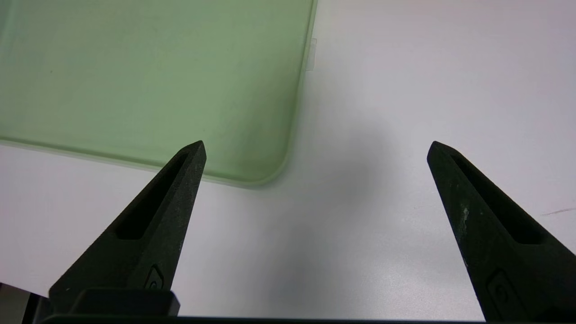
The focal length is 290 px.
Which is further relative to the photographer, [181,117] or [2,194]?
[2,194]

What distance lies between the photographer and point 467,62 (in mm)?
233

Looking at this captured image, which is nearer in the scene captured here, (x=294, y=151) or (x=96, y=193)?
(x=294, y=151)

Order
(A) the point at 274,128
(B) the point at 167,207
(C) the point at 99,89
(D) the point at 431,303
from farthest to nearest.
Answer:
(C) the point at 99,89
(A) the point at 274,128
(D) the point at 431,303
(B) the point at 167,207

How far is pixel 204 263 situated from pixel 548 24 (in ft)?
1.11

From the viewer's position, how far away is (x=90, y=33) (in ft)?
1.05

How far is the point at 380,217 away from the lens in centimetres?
23.0

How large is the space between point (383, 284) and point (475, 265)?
0.497 feet

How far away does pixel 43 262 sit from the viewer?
0.959 feet

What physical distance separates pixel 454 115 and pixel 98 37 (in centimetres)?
36.5

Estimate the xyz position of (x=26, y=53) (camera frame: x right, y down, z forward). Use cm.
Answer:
(-30.7, -12.8, 33.7)

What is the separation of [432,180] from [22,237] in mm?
403

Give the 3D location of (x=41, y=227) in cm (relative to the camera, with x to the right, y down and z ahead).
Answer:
(-25.8, 6.6, 29.9)

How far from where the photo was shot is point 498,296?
7.4 centimetres

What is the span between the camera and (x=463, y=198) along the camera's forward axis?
3.62 inches

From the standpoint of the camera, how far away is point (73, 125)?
0.31 m

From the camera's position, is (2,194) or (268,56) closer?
(268,56)

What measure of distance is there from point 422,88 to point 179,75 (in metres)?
0.23

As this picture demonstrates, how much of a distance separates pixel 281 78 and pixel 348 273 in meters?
0.17

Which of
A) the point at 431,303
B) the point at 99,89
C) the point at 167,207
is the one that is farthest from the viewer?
the point at 99,89

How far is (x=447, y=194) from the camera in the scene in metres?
0.10

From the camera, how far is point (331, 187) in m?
0.24

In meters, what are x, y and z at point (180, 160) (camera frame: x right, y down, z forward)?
(-0.039, -0.001, 0.104)
